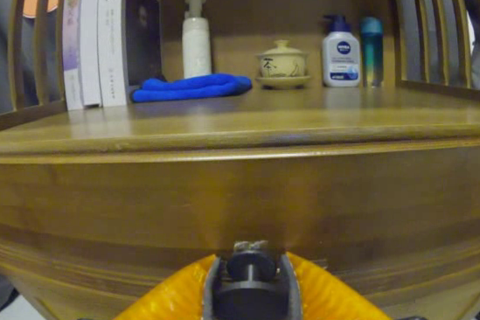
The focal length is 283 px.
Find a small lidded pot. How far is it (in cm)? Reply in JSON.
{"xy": [283, 63], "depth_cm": 38.0}
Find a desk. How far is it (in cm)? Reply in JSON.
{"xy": [256, 129], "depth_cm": 13.6}
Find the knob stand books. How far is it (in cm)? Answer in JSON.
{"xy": [112, 28], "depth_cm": 29.3}
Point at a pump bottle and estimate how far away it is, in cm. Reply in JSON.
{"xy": [196, 37], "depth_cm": 39.9}
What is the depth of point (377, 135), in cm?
12.9
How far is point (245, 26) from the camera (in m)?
0.432
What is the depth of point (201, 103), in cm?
27.1
